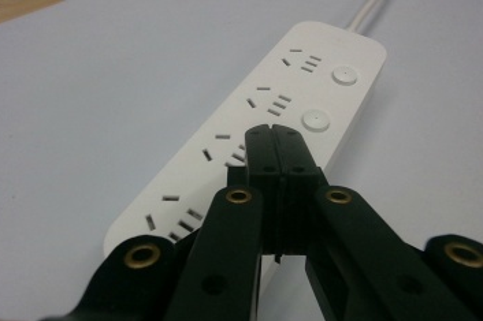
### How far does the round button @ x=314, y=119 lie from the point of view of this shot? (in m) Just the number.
0.159

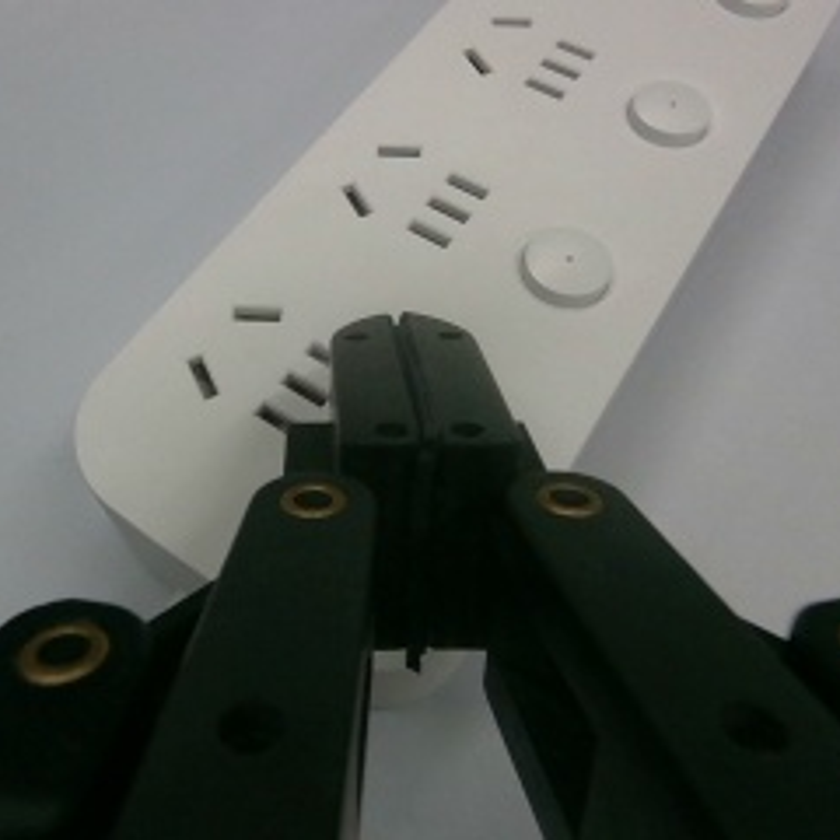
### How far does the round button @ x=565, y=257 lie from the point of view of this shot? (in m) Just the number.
0.123

